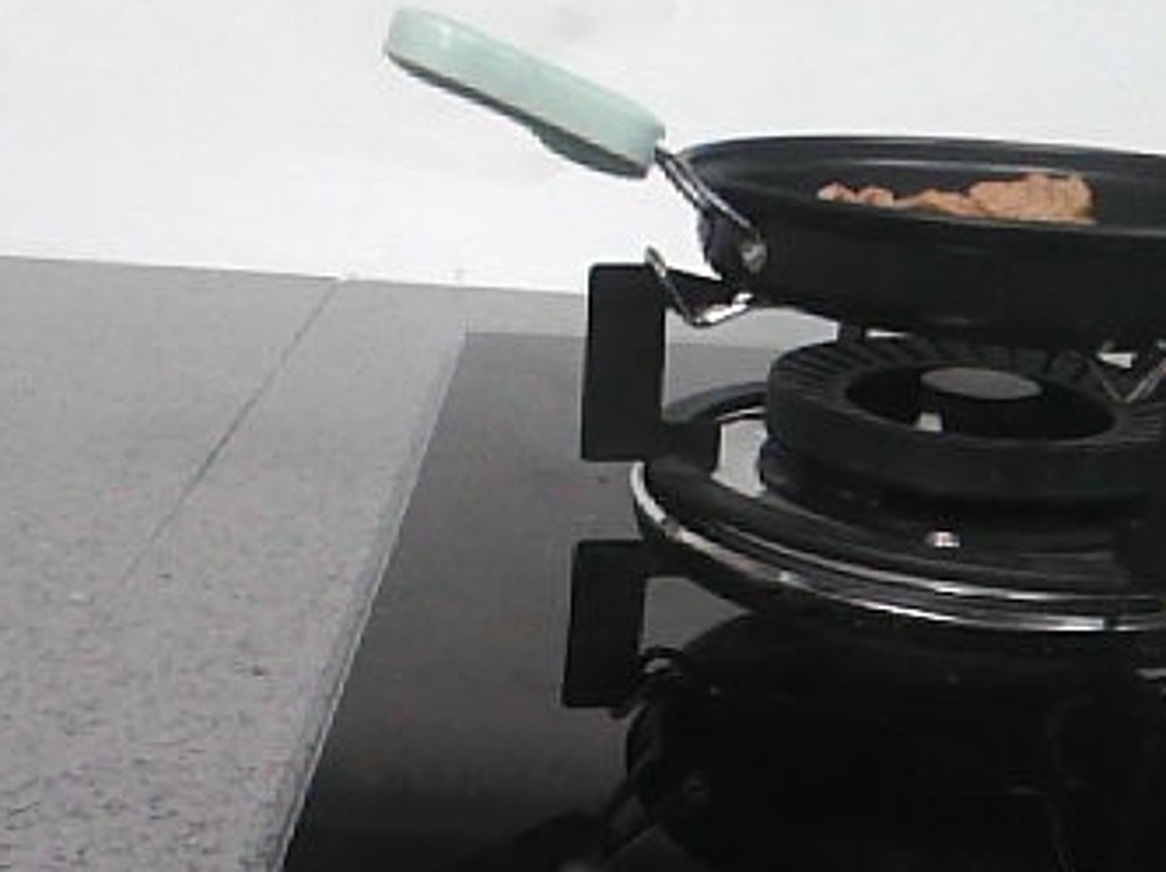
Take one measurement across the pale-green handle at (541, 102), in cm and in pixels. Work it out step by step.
Physical span ~ 6.3 cm
Opposite edges: (389, 28), (657, 158)
Apparent span = sqrt((657 - 389)**2 + (158 - 28)**2) = 298 px
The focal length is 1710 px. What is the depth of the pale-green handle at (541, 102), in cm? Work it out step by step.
Depth = focal length * physical span / apparent span = 1710 * 6.3 / 298 = 36.2 cm
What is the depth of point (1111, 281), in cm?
35.4
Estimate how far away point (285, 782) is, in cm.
31.5
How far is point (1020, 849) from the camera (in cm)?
29.9
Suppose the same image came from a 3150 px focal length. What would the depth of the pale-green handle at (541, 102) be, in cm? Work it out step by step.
Depth = focal length * physical span / apparent span = 3150 * 6.3 / 298 = 66.6 cm
